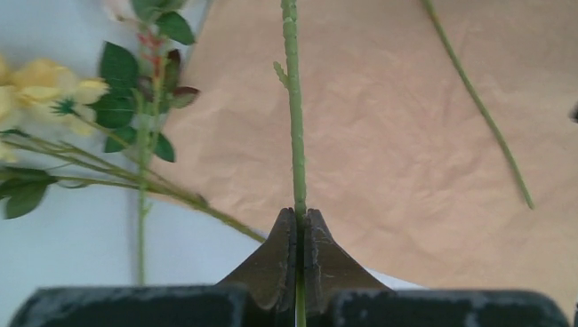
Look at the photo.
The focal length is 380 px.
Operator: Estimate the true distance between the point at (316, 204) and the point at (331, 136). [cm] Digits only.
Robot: 7.2
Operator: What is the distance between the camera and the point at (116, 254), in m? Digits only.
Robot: 0.351
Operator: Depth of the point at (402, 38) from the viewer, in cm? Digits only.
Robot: 41.0
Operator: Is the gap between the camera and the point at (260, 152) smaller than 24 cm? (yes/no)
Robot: No.
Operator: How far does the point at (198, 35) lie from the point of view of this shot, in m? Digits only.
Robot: 0.366
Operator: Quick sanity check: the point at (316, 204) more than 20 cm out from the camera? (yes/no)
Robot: Yes.
